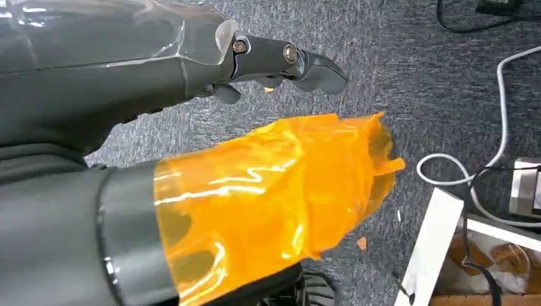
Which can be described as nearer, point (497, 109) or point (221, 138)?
point (497, 109)

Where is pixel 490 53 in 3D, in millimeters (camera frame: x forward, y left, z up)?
(548, -437, 205)

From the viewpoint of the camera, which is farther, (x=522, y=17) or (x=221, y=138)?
(x=221, y=138)

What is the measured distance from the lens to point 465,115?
0.562 m

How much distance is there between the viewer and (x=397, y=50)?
0.615 m

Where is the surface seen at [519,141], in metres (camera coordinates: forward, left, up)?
(0.527, -0.477, 0.026)

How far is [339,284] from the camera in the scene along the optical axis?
25.87 inches

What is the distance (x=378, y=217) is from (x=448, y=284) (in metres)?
0.184

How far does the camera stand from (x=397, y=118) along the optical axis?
0.612 meters

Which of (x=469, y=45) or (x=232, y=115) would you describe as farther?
(x=232, y=115)

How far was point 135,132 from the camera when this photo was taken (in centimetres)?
90.1

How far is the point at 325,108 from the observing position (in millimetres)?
675

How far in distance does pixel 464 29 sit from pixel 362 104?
252 mm

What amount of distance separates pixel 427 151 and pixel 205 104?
1.948ft

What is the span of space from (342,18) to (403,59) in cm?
18.0

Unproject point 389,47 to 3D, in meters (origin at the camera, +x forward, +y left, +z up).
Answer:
(0.621, -0.262, 0.245)

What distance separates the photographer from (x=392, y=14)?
620 mm

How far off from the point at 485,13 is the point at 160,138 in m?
0.883

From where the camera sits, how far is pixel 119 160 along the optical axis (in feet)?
3.031

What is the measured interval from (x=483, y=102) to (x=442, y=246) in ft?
1.023

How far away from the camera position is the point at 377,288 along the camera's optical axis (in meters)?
0.626
